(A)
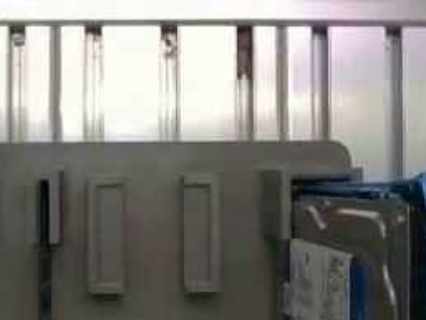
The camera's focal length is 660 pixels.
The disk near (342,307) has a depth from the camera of 25 cm.
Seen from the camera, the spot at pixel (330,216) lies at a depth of 26 cm.
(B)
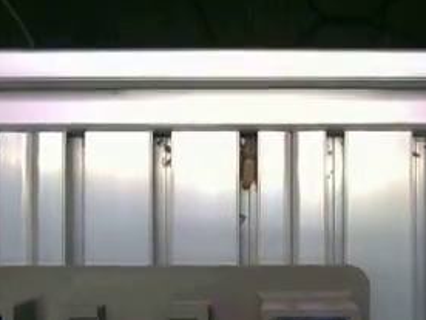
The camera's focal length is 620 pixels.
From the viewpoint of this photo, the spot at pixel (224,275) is 27 cm away.
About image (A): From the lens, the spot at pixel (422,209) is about 20 cm away.
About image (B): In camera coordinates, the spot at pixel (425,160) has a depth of 28 cm.
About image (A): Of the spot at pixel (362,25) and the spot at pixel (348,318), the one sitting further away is the spot at pixel (362,25).
